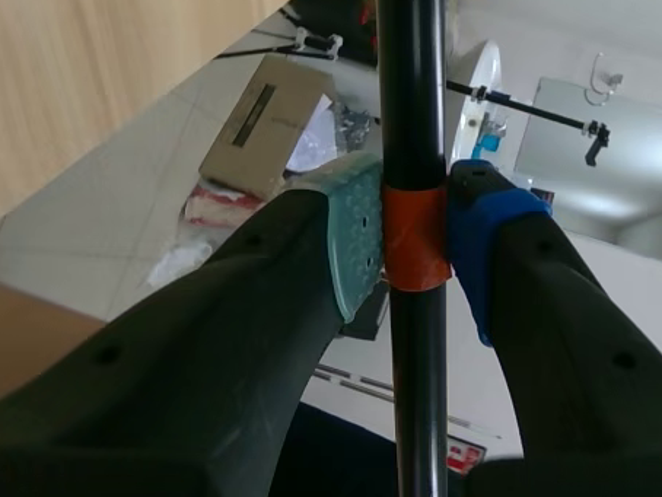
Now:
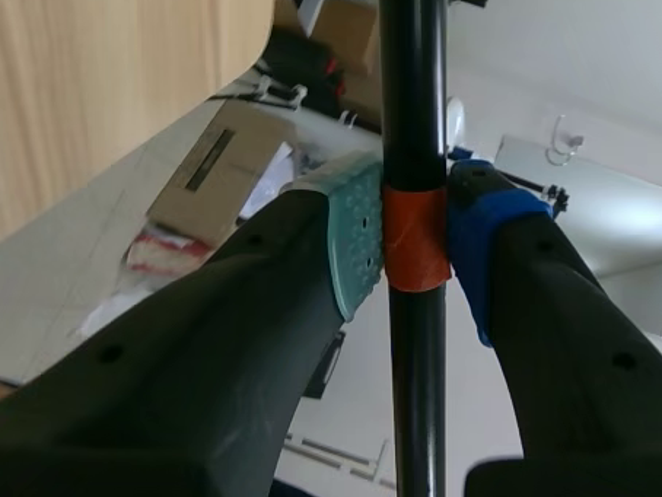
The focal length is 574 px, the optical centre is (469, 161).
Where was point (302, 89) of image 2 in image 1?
[338, 39]
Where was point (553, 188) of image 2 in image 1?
[594, 124]
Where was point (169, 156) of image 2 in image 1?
[215, 113]
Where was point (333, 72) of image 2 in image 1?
[366, 22]
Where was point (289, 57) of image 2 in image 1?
[323, 9]
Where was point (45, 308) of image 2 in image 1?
[116, 260]
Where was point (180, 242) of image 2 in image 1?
[232, 196]
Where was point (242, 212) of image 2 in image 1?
[288, 164]
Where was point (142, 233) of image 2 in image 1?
[196, 189]
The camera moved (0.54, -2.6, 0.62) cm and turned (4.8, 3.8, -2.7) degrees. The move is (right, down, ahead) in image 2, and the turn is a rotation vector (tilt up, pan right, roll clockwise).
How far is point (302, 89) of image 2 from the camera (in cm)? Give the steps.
In image 1: (338, 39)
Lens distortion: small
Without the rotation = (338, 39) rotated by (-4.8, -3.8, 2.7) degrees = (304, 80)
Shift in y = 80 − 89 = -9 px, too small to triangulate
Depth by eye ≈ 144.2 cm
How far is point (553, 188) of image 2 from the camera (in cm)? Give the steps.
In image 1: (594, 124)
Lens distortion: small
Without the rotation = (594, 124) rotated by (-4.8, -3.8, 2.7) degrees = (555, 177)
Shift in y = 177 − 188 = -11 px
Pixels from centre = 177 − 161 = 16 px
Depth = (focal length × move down − pixels from centre × move ahead) / shift = (574 × (-2.6) − 16 × 0.62) / (-11) = (-1492.4 − 9.92) / (-11) = -1502.32 / (-11) = 136.6 cm
